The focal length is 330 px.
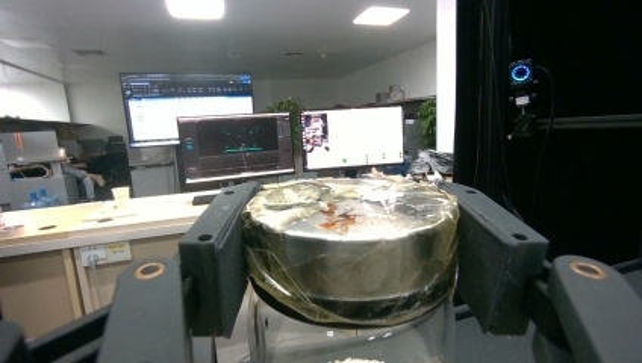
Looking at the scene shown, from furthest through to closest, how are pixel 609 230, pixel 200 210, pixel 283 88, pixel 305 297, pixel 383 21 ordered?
pixel 283 88
pixel 383 21
pixel 200 210
pixel 609 230
pixel 305 297

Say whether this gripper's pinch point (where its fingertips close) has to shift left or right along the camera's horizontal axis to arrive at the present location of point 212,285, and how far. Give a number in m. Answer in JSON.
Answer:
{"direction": "left", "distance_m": 0.033}

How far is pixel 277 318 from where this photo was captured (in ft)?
0.25

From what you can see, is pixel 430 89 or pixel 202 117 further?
pixel 430 89

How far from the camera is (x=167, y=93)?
3.83 m

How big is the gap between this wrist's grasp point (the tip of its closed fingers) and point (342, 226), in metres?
0.04

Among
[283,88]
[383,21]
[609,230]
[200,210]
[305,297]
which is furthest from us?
[283,88]

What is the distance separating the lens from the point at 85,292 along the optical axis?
3.865ft

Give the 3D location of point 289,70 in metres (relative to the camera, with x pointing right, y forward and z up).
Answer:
(-0.536, 5.765, 1.972)

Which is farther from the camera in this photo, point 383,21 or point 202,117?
point 383,21

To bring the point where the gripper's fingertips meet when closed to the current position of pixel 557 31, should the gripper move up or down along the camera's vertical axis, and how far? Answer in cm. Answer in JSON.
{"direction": "up", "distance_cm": 45.7}

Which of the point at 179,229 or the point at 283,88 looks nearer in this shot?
the point at 179,229

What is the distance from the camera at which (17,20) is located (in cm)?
336.4

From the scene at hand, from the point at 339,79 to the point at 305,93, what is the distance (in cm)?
76.1

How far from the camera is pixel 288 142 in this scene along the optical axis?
5.535ft

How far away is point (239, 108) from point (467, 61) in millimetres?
3424

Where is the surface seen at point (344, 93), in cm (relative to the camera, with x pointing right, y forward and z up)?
(46.2, 635.5, 173.3)

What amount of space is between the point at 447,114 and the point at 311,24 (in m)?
2.72

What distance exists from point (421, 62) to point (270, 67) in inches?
96.48

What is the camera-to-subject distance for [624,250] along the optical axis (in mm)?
893

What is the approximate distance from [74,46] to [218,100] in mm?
1938

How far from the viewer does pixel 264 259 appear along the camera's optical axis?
0.251 feet

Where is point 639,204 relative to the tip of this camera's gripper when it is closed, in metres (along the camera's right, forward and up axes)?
(0.820, 0.737, -0.050)

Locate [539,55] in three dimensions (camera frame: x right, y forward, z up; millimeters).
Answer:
(685, 1019, 399)

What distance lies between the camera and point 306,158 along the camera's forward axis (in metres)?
1.69

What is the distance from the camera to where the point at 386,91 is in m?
5.42

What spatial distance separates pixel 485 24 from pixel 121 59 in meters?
5.04
